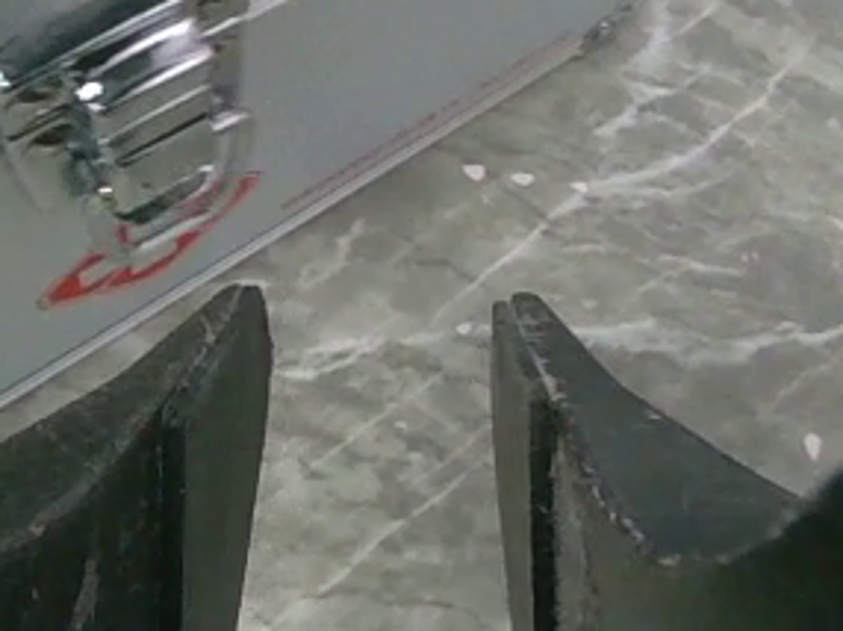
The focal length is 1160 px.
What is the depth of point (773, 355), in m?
0.25
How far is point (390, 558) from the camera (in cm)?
22.5
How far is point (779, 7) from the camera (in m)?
0.29
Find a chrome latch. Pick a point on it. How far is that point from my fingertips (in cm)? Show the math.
Where the fingertips would meet: at (398, 305), depth ≈ 14.9 cm
Chrome latch: at (122, 122), depth ≈ 12.4 cm
Ahead = object depth - fingertip depth = 12.4 - 14.9 = -2.5 cm
Right of the fingertips ≈ -2.9 cm
Down from the fingertips ≈ -2.2 cm
Total distance = √(ahead² + right² + down²) = √((-2.5)² + (-2.9)² + (-2.2)²) = 4.4 cm
